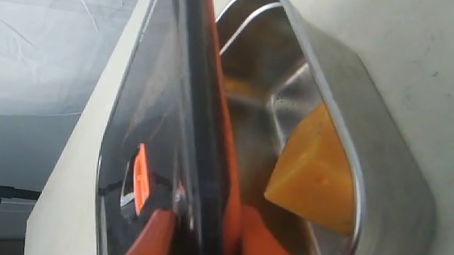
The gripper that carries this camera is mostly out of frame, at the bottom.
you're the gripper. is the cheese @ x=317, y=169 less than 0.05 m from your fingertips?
no
